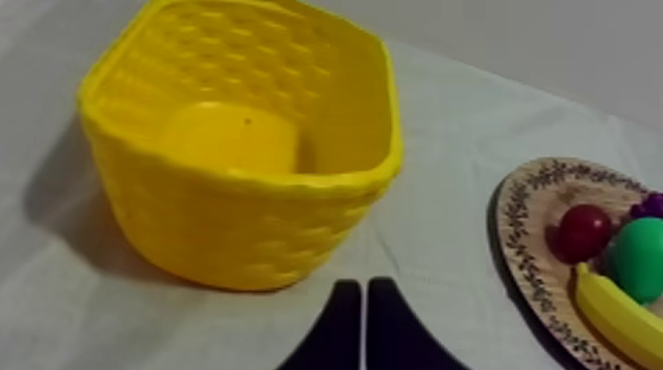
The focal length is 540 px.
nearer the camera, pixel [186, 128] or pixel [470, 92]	Pixel [186, 128].
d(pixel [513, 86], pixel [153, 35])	46.8 cm.
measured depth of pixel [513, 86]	66.3 cm.
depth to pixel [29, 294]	28.7 cm.
